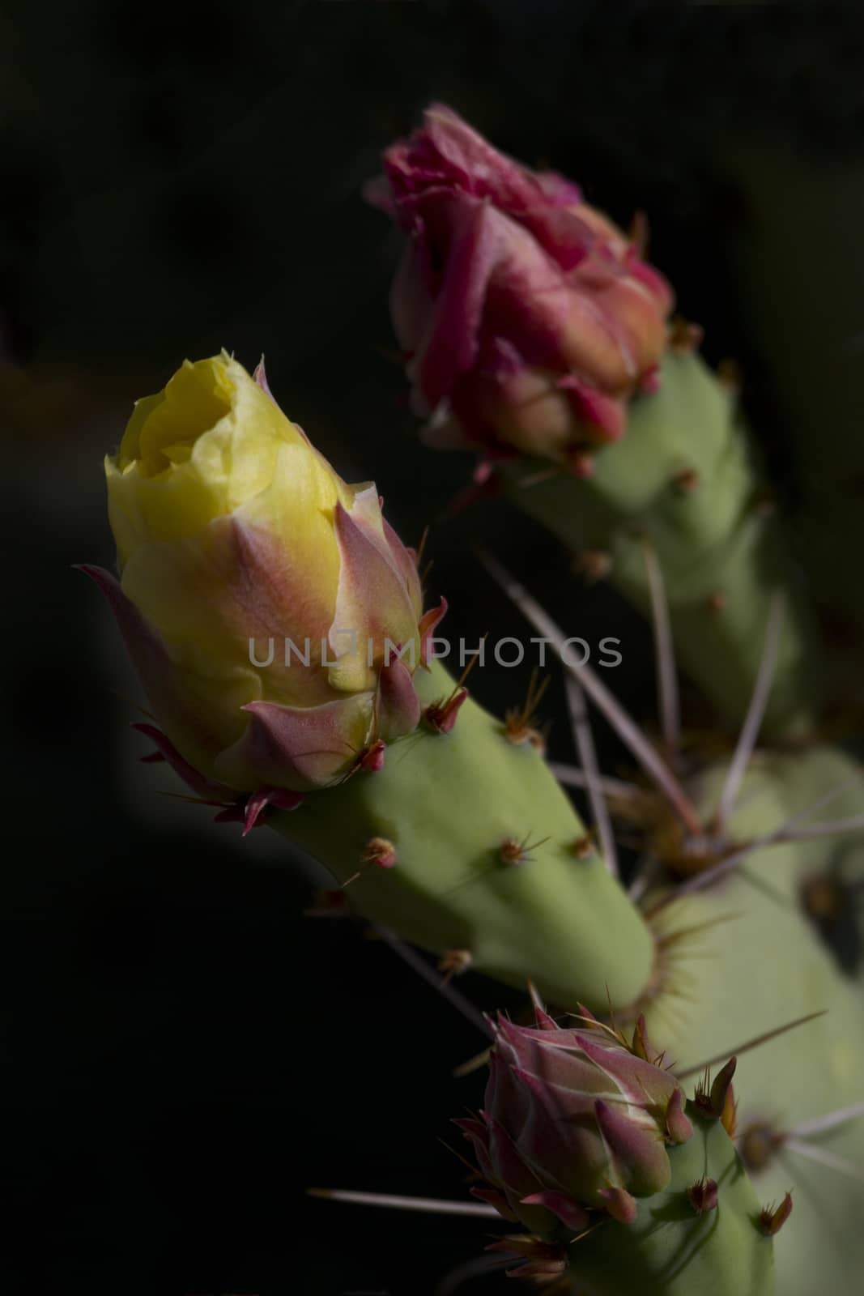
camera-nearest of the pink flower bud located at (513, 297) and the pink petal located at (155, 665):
The pink petal
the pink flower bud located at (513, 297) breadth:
28 mm
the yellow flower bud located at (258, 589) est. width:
25 mm
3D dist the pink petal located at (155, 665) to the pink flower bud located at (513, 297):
67 mm
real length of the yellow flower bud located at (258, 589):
38 mm
